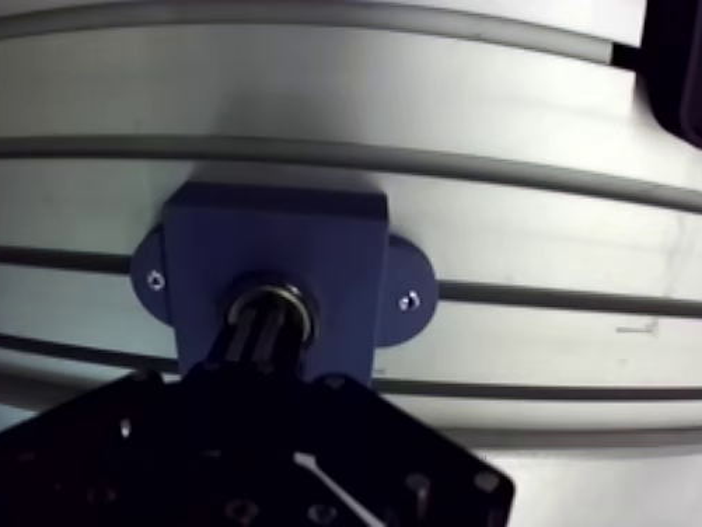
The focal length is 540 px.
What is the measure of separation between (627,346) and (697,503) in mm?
146

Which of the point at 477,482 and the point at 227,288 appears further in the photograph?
the point at 227,288

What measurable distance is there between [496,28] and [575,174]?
62 mm

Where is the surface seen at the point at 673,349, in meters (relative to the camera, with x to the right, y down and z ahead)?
(0.151, 0.040, 0.217)

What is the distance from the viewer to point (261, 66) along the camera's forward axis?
0.560 ft

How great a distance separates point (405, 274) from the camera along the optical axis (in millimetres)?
194

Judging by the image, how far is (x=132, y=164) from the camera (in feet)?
0.616

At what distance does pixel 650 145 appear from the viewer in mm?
176

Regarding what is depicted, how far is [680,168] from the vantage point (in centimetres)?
17.9

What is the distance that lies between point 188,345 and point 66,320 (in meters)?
0.077

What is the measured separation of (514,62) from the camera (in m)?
0.166

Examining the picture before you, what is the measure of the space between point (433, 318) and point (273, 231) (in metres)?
0.078

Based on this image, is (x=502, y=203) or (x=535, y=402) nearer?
(x=502, y=203)

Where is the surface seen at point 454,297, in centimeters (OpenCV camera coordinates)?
(4.1, 1.4, 21.2)

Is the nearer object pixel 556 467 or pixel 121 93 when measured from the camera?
pixel 121 93

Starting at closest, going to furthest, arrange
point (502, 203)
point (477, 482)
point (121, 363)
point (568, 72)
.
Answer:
1. point (477, 482)
2. point (568, 72)
3. point (502, 203)
4. point (121, 363)

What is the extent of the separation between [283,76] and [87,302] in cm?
13.0

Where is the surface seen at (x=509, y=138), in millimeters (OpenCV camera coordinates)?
(55, -44, 178)

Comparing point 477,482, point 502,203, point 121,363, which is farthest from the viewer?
point 121,363

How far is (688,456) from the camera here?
0.236m

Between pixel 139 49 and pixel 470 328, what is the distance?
0.167 meters

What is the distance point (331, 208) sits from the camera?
0.175 metres

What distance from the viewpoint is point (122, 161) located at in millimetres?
187
